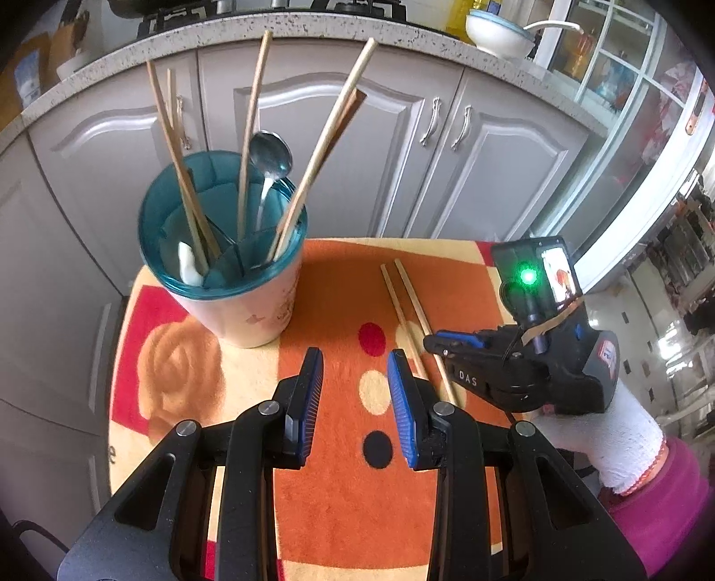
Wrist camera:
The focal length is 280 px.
1. How much farther from the viewer is point (473, 111) than point (489, 434)?
Approx. 34 centimeters
2. what is distance of point (530, 341) to the camera
Approx. 14 centimeters
3. For point (465, 307) and point (544, 268), whose distance to the camera is larger?
Point (465, 307)
4. Which is the more faraway one, point (434, 410) or point (270, 329)?
Point (270, 329)
